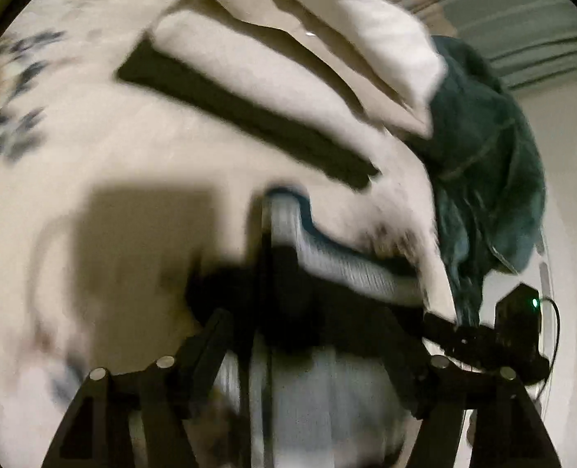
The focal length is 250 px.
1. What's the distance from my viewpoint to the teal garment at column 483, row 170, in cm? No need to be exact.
around 48 cm
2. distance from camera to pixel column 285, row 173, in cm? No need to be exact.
around 24 cm
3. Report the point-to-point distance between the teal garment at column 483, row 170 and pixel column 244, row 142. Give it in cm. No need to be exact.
around 60 cm
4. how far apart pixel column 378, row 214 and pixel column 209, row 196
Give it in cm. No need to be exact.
around 25 cm
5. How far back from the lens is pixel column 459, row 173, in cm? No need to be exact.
around 46 cm
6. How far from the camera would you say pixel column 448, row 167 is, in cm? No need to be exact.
around 46 cm
